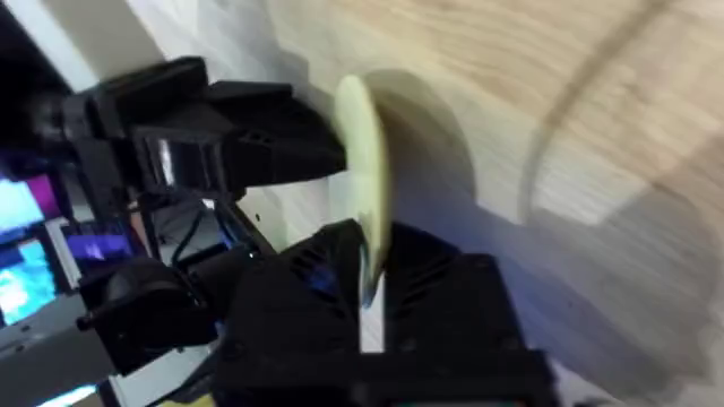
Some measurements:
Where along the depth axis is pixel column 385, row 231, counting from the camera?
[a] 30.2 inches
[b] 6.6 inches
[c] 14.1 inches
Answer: b
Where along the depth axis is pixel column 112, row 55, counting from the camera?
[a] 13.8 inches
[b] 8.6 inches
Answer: b
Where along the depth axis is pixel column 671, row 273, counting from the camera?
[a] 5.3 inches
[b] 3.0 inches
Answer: a
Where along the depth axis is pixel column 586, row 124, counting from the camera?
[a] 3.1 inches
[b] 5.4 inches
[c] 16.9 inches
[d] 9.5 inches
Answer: b
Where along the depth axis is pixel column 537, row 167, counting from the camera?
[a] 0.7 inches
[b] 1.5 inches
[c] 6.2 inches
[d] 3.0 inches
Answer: c
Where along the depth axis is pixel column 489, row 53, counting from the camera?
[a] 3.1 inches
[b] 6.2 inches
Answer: b
